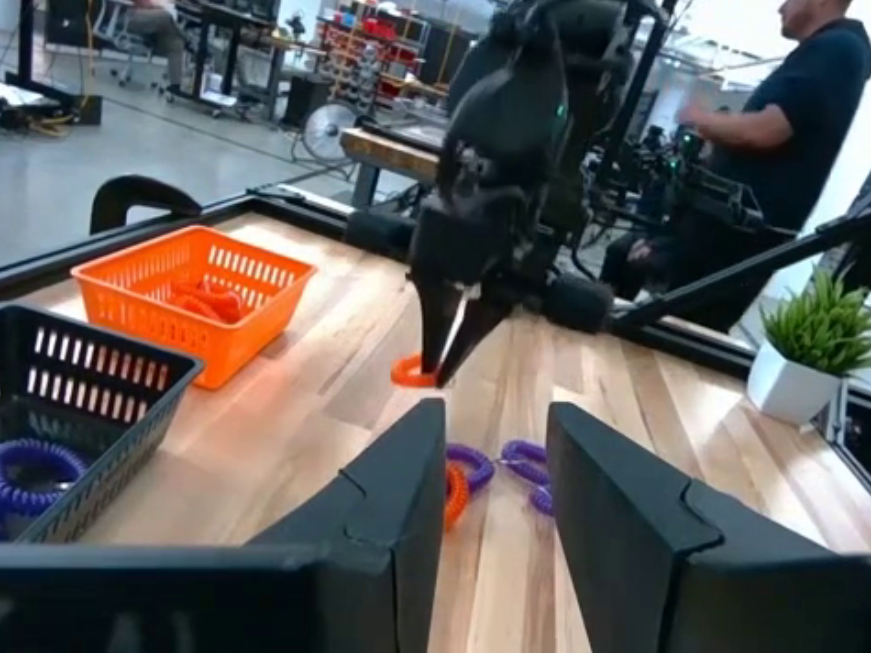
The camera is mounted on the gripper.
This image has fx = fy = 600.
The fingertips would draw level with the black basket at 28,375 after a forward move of two hundred six millimetres.
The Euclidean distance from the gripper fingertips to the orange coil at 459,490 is two hundred fifty-four millimetres.
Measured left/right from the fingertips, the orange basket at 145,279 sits two hundred forty-four millimetres to the left.
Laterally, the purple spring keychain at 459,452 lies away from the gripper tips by eight millimetres to the left.
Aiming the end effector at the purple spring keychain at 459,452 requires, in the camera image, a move down.
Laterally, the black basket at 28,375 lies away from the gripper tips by two hundred fifty-two millimetres to the left.
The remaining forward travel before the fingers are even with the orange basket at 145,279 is three hundred thirty-five millimetres.
